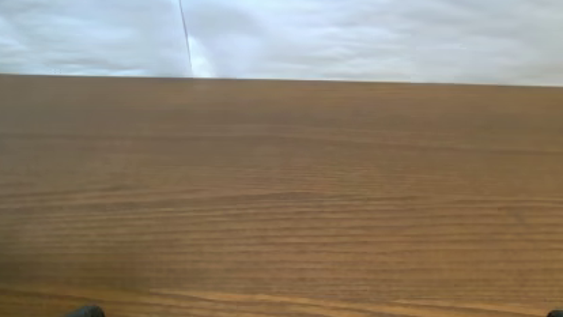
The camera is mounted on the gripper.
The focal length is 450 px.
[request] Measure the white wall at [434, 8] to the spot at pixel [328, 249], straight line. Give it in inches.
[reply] That's roughly 14.5 inches.
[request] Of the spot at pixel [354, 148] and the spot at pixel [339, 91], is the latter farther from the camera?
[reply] yes
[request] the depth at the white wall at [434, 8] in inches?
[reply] About 22.0 inches.
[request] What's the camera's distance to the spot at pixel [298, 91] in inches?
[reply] The camera is 23.7 inches from the spot at pixel [298, 91].
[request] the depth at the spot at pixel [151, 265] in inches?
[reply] Estimated at 13.5 inches.
